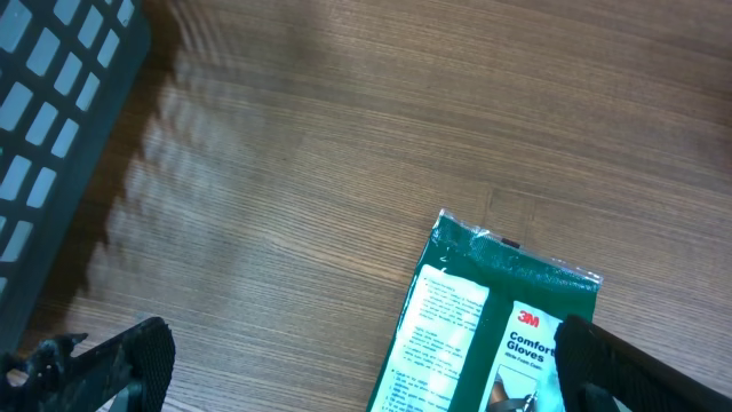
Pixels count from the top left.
[INFO] the green glove pack depth: 27.4 cm
[INFO] the green glove pack lateral side: Right
